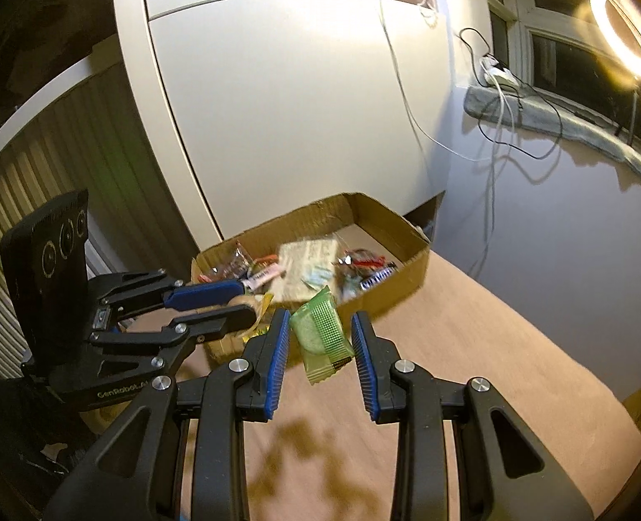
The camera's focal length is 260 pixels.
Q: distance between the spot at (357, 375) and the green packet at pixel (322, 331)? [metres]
about 0.152m
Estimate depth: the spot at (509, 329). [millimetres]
about 228mm
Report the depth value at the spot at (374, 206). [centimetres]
about 34.7cm
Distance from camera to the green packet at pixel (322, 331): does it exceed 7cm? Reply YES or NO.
YES
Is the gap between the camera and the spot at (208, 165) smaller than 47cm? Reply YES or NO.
YES
